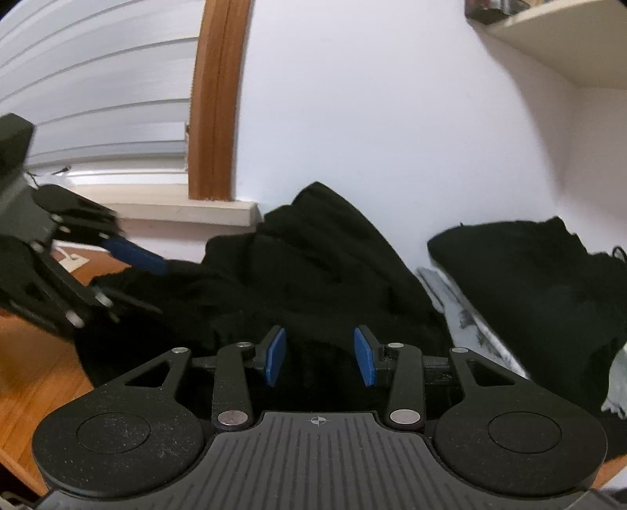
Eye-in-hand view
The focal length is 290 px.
1. How much distance lies between the surface at <547, 177> and the surface at <223, 356>, point to point? (Unit: centimetres)
60.4
2. How far back from the surface at <223, 356> is the surface at <326, 198> along the optical axis? (Unit: centimetres)
29.8
3. Of the surface at <547, 177> and the surface at <241, 410>, which is a longer way from the camera?
surface at <547, 177>
